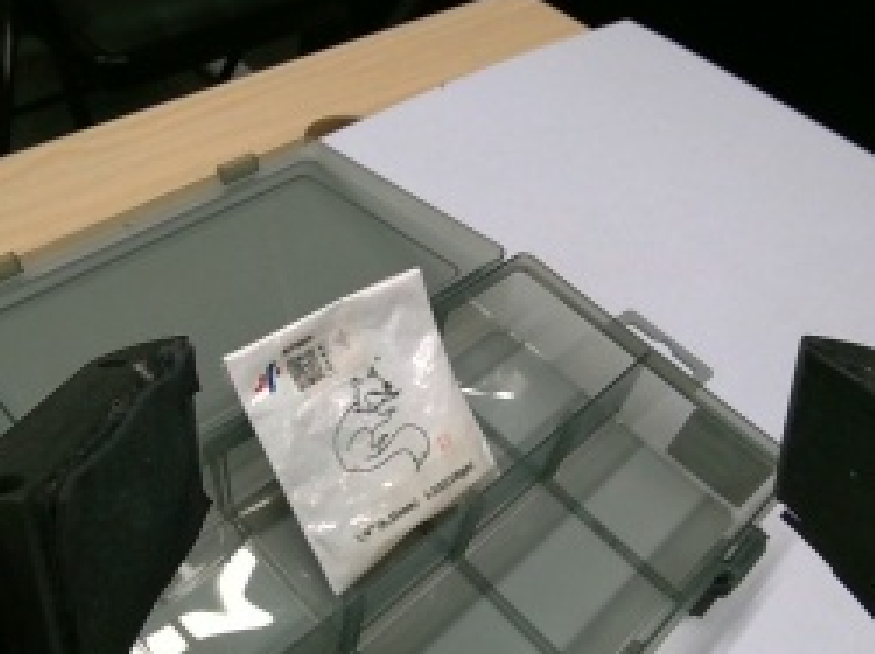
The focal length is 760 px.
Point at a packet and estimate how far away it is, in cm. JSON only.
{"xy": [358, 424], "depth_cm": 24.9}
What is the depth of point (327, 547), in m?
0.239
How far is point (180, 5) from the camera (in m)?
0.897
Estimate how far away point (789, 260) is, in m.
0.394
